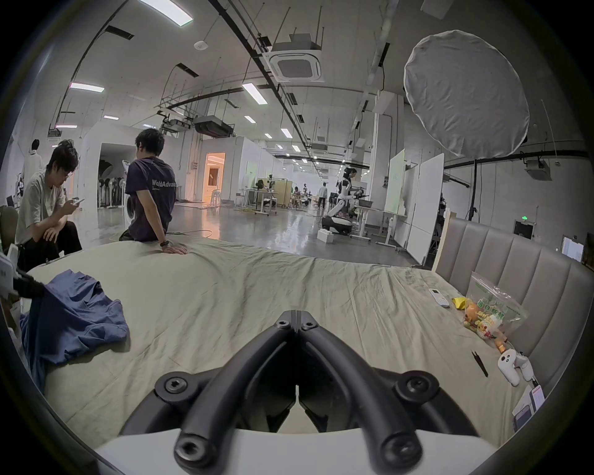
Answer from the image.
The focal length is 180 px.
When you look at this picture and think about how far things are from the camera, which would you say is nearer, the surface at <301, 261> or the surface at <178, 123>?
the surface at <301, 261>
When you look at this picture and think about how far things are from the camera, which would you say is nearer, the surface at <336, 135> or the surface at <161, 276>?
the surface at <161, 276>
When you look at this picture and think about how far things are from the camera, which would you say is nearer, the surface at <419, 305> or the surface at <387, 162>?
the surface at <419, 305>
